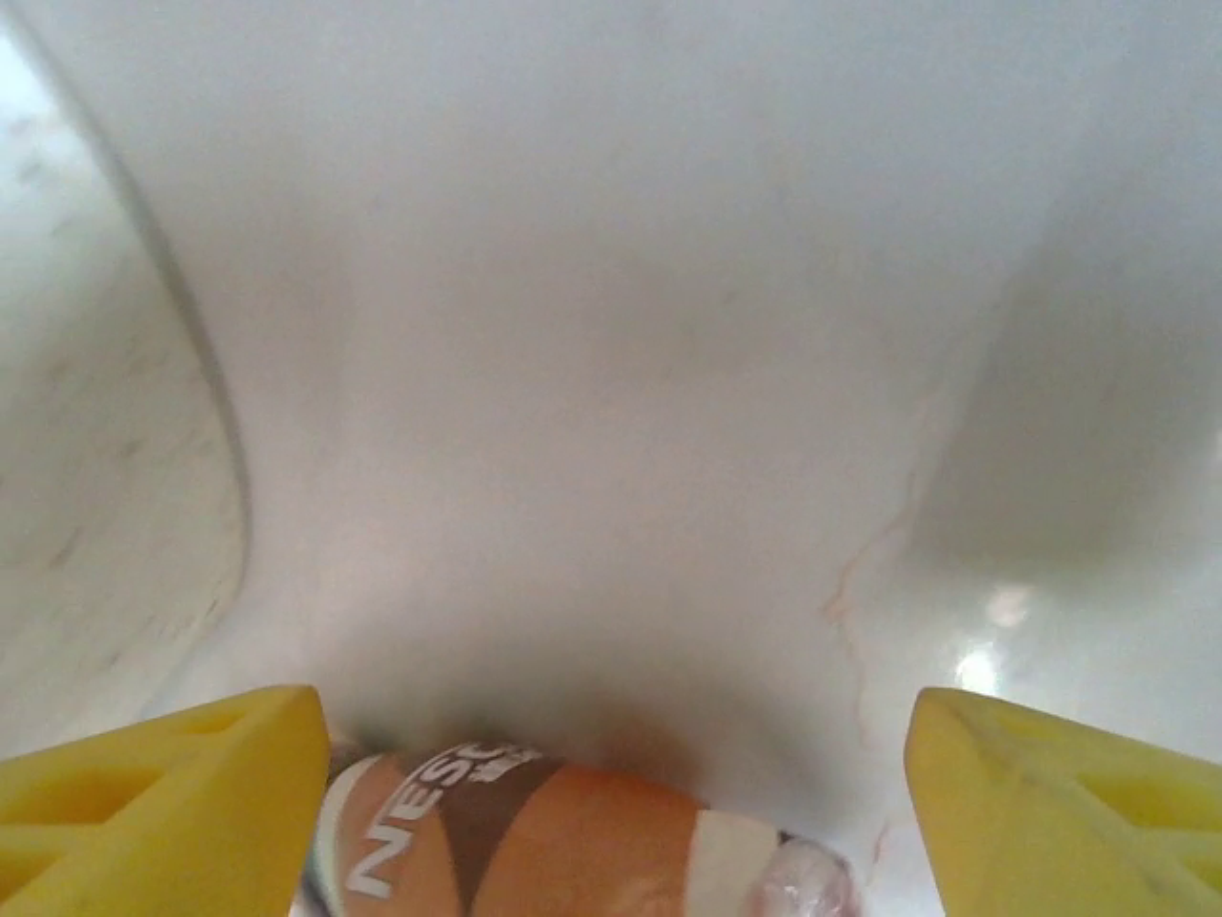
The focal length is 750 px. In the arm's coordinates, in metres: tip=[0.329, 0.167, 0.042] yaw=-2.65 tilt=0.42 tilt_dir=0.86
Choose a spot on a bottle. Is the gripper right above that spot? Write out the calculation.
Bottle: at (478, 830)
Going straight down, the gripper lands at: (688, 582)
Gap right in the image ≈ -0.023 m
Gap up in the image ≈ -0.036 m
Image right, in the arm's axes = (cos(yaw), sin(yaw)) = (cos(-2.65), sin(-2.65)) = (-0.882, -0.472)
Image up, in the arm's axes = (-sin(yaw), cos(yaw)) = (0.472, -0.882)
Move = gap right × image right + gap up × image up = -0.023 × (-0.882, -0.472) + (-0.036) × (0.472, -0.882) = (0.003, 0.043) m
New position = tip + move = (0.329, 0.167) + (0.003, 0.043) = (0.332, 0.210) m
Distance to move = √(0.003² + 0.043²) = 0.043 m
Lined up (within 0.02 m)? 0.043 ≥ 0.02, so no
